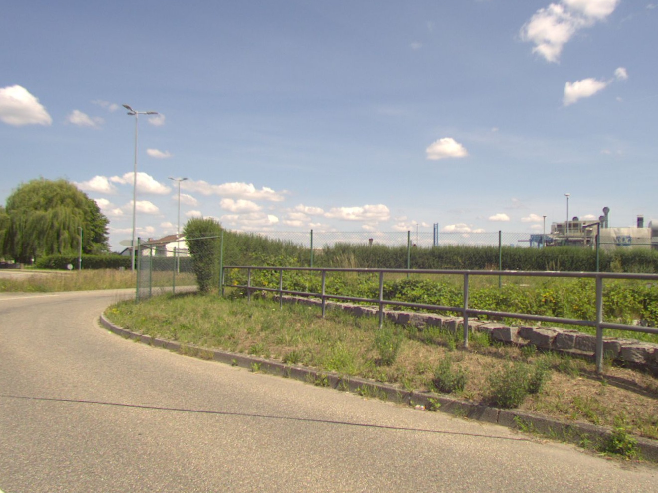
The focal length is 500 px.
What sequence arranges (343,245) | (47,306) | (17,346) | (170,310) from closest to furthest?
1. (17,346)
2. (170,310)
3. (47,306)
4. (343,245)

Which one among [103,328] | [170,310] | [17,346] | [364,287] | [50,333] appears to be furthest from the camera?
[364,287]

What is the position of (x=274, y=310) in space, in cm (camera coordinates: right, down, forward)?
(-113, 134, 1071)

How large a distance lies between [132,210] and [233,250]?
38.6ft

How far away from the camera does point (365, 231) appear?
14.9 m

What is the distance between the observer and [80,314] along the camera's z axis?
48.2 feet

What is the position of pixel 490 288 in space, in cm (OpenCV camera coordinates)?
(477, 121, 1432)

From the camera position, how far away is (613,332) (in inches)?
468

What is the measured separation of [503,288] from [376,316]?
6851 mm

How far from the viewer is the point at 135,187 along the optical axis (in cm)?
3062

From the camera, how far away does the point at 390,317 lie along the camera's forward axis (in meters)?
8.46

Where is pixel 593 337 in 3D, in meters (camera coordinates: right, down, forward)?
(6.15, 2.06, 11.12)

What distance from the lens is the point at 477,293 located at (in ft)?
44.5

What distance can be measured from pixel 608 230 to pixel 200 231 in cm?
6839

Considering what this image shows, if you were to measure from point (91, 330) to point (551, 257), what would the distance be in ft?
90.8

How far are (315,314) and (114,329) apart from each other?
14.5 feet

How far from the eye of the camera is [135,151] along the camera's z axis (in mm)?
30678

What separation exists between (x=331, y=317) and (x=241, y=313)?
2.66 metres

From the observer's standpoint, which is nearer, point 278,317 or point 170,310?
point 278,317

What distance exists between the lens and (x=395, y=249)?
106ft

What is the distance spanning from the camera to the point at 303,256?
28047 millimetres

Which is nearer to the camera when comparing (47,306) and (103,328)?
(103,328)
